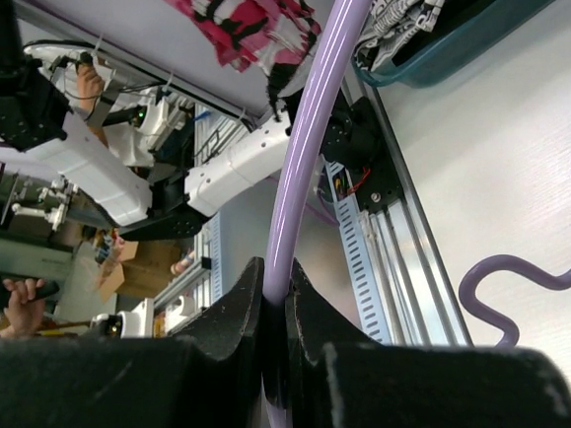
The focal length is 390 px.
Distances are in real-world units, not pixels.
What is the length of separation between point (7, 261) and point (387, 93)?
530.9 cm

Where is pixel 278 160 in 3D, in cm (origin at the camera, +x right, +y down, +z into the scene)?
(-1.0, -7.4, 53.3)

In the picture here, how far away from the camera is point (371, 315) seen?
0.507m

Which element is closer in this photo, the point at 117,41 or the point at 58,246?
the point at 117,41

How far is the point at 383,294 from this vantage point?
49.8cm

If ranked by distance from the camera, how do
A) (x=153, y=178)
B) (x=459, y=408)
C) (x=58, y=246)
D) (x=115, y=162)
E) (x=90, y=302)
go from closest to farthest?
(x=459, y=408) < (x=115, y=162) < (x=153, y=178) < (x=90, y=302) < (x=58, y=246)

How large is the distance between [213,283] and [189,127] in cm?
71.7

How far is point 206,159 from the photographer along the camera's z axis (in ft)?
3.562

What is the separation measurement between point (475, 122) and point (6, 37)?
1.683ft

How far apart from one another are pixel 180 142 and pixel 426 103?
110.0cm

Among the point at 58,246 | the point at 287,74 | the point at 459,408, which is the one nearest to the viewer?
the point at 459,408

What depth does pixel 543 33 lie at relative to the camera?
42.2cm

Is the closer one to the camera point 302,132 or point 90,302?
point 302,132

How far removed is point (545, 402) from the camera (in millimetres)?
31

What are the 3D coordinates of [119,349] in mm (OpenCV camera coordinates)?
(-14, 12, 33)

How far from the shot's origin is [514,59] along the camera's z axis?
0.442 meters

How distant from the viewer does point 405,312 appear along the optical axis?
46.8 centimetres

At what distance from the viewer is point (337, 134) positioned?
0.494m

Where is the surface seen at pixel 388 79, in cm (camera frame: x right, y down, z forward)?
(13.0, -17.0, 48.5)

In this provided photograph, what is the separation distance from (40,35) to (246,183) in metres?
0.478

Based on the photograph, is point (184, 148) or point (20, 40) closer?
point (20, 40)

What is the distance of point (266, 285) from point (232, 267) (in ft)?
2.399

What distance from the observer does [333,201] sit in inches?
24.58
